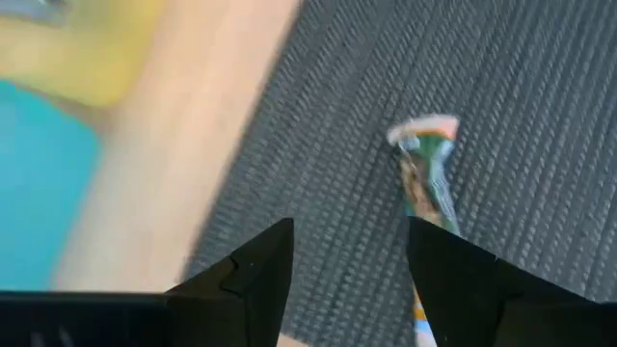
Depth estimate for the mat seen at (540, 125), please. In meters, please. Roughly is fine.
Looks like 0.21m.

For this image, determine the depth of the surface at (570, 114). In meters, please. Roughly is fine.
0.21m from the camera.

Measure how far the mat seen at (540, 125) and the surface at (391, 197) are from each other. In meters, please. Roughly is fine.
It comes to 0.11m.

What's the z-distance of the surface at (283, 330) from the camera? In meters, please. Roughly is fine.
0.19m.

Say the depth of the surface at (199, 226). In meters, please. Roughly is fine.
0.20m or so.

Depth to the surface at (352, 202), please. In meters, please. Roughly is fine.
It's about 0.20m away.

